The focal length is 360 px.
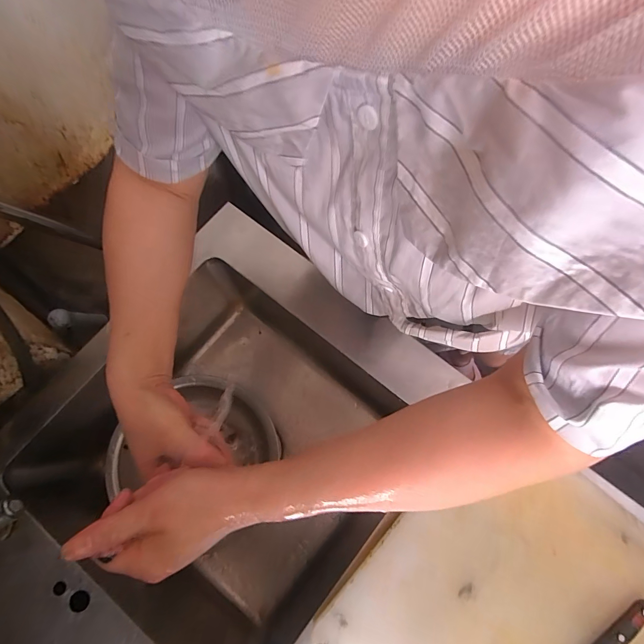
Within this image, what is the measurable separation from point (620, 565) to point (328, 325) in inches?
17.26

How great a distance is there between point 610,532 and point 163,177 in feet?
1.976

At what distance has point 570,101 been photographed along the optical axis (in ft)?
0.358

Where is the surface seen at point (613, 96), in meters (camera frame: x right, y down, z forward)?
(0.076, -0.058, 0.100)

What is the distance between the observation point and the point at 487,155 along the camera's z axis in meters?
0.131

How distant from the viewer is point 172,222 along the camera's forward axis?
358mm

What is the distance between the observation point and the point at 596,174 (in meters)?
0.104

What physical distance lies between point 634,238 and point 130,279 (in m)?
0.338

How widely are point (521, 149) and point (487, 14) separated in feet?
0.163

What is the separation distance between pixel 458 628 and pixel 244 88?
0.509 m

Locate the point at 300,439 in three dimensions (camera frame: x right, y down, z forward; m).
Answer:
(-0.038, 0.214, 0.631)

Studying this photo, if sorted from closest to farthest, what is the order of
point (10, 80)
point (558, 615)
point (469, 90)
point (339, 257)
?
point (469, 90) → point (339, 257) → point (558, 615) → point (10, 80)

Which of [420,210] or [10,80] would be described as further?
[10,80]

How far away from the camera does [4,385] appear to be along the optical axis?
1.499ft

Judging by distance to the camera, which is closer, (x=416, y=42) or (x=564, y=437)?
(x=416, y=42)

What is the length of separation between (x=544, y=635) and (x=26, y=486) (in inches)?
26.28

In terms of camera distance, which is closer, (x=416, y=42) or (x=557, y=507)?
(x=416, y=42)

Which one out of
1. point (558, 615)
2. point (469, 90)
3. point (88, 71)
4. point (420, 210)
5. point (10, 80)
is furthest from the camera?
point (88, 71)

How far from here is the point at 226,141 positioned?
0.921ft

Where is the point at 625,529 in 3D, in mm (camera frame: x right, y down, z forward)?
(349, 239, 393)

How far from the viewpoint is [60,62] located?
560 mm

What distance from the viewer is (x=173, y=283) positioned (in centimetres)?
35.1

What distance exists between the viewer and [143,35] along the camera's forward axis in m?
0.211
